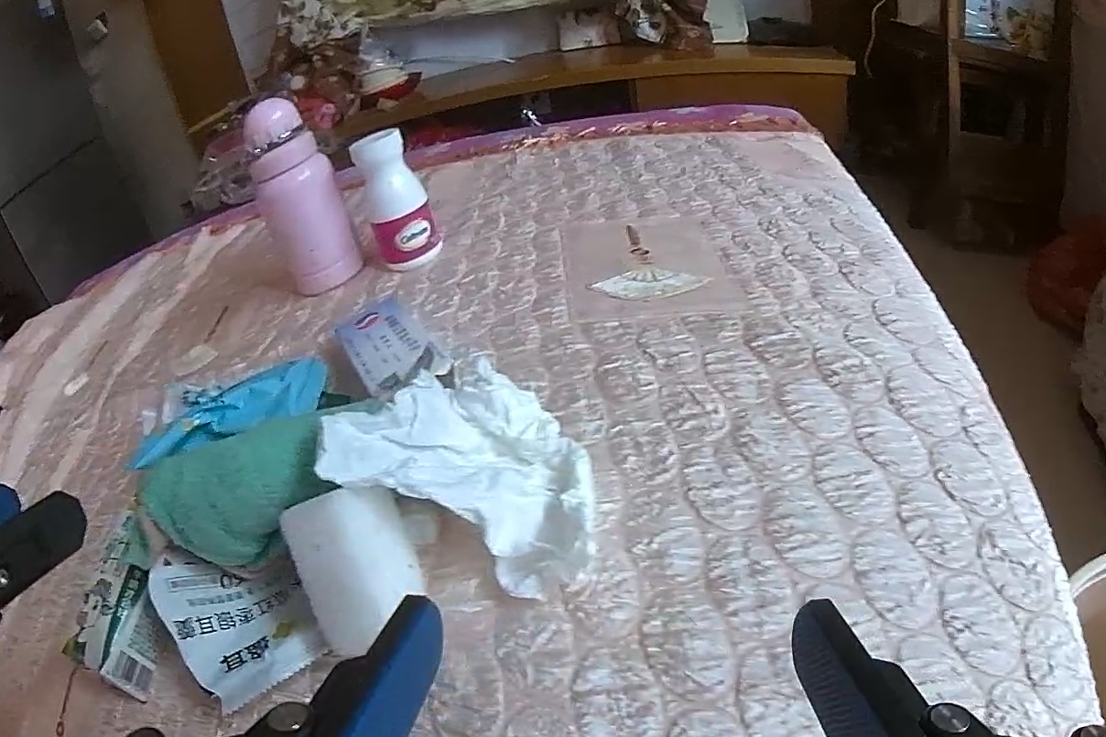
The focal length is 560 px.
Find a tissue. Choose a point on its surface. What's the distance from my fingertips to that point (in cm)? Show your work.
Where the fingertips would meet: pixel (615, 604), depth ≈ 12.9 cm
Tissue: pixel (476, 447), depth ≈ 22.0 cm
Forward = object depth − fingertip depth = 22.0 − 12.9 = 9.1 cm
Right of the fingertips ≈ -5.5 cm
Down from the fingertips ≈ -3.7 cm
Distance = √(forward² + right² + down²) = √(9.1² + (-5.5)² + (-3.7)²) = 11.3 cm
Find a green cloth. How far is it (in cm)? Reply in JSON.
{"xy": [217, 501], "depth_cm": 17.8}
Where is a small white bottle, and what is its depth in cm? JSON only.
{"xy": [395, 200], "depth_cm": 36.5}
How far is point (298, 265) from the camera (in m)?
0.389
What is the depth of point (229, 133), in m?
1.165
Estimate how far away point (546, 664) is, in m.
0.190
